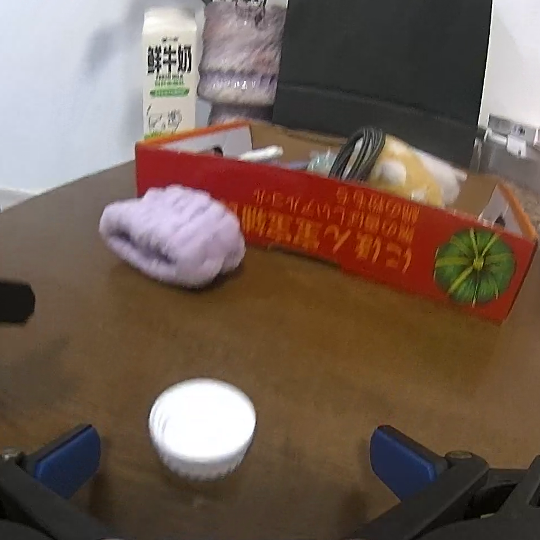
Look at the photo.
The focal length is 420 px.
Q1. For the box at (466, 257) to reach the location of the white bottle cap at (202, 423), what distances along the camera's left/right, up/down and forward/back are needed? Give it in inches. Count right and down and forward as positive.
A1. -6.6, 3.3, -3.6

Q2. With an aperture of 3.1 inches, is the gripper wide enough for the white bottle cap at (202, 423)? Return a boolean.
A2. true

